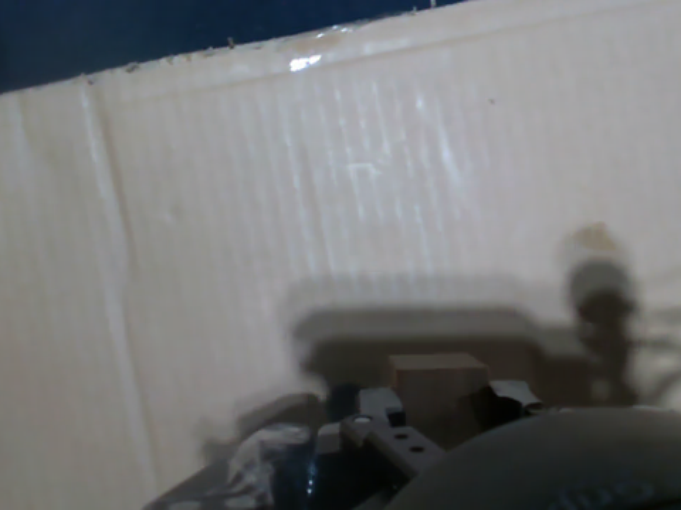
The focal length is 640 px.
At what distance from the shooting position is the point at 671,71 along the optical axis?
26.5cm

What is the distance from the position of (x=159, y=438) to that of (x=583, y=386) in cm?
17.7

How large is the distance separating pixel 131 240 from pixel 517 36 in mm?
179

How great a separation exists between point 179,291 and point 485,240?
12.8 cm

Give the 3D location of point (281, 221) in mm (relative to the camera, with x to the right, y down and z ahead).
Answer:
(-24, -14, 265)

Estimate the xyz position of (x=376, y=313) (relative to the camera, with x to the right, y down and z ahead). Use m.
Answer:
(0.015, 0.024, 0.266)

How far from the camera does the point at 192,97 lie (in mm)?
264

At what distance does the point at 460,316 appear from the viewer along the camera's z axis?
266mm

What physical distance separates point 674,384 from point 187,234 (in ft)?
0.688

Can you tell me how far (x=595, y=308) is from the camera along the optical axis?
26.6 cm

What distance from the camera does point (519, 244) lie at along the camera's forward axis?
0.871 ft

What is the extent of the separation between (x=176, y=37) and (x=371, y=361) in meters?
0.156

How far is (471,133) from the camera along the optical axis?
26.4 cm

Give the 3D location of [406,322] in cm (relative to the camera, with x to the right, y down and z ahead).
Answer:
(2.7, 2.8, 26.6)

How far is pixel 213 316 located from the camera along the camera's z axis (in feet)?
0.872

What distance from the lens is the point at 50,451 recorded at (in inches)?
10.48

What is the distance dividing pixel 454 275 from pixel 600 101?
0.092 m

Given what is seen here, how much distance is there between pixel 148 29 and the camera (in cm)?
26.3
